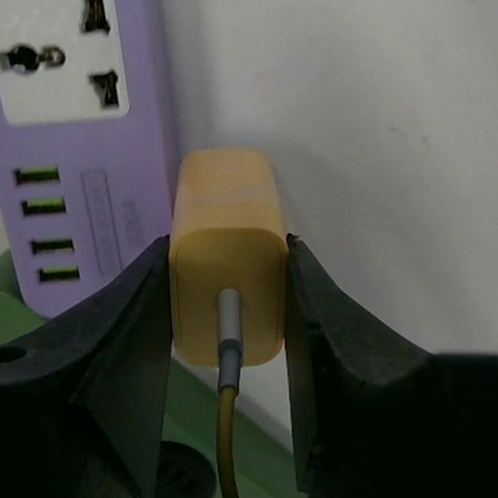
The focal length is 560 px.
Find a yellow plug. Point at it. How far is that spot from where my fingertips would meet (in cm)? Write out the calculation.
Where the fingertips would meet: pixel (230, 250), depth ~ 14.9 cm
Yellow plug: pixel (228, 244), depth ~ 12.7 cm
Forward = object depth - fingertip depth = 12.7 - 14.9 = -2.2 cm
Right of the fingertips ~ 0.0 cm
Down from the fingertips ~ -0.4 cm
Straight-line distance = sqrt(forward**2 + right**2 + down**2) = sqrt((-2.2)**2 + 0.0**2 + (-0.4)**2) = 2.2 cm
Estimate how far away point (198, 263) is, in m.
0.124
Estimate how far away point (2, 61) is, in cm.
14.2
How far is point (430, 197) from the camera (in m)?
0.189
